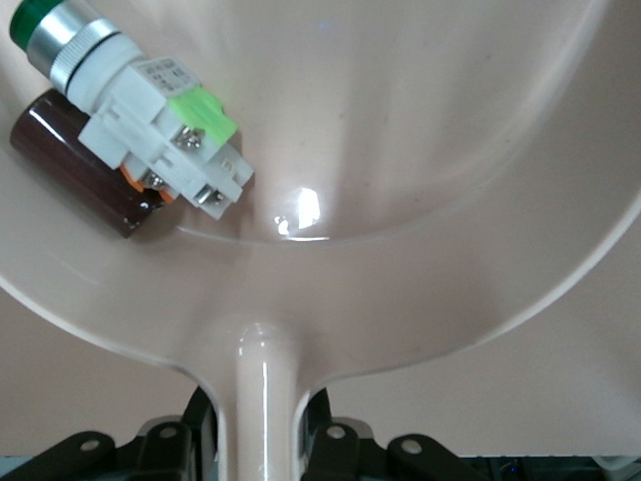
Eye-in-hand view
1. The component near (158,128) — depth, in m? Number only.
0.145
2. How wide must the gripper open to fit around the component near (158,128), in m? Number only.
0.042
